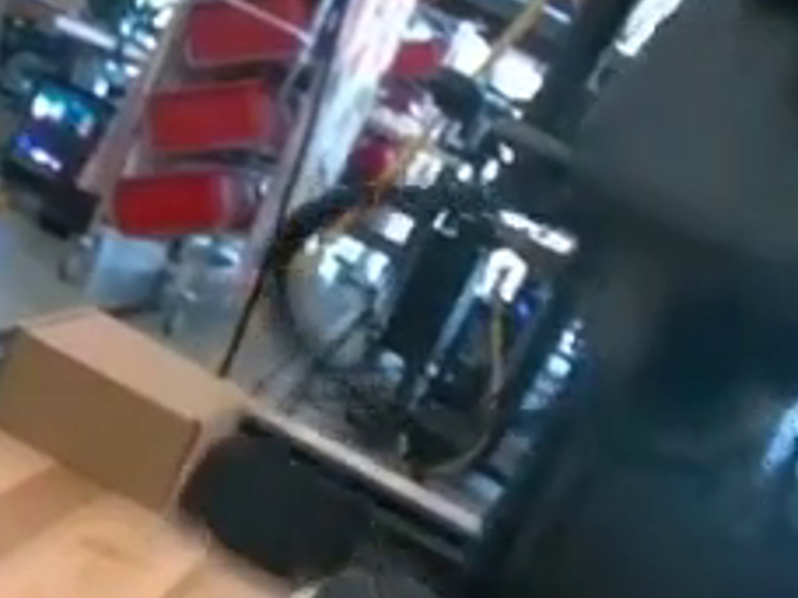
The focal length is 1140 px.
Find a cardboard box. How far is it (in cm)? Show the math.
Pixel: (103, 400)
Edge pixels: (14, 347), (198, 454)
Apparent size = sqrt((198 - 14)^2 + (454 - 347)^2) = 213 px
Physical size ≈ 10.6 cm
Depth = focal length * physical size / apparent size = 1140 * 10.6 / 213 = 56.7 cm
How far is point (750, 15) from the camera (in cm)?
22.4
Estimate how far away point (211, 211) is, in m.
3.732
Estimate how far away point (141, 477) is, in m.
0.557
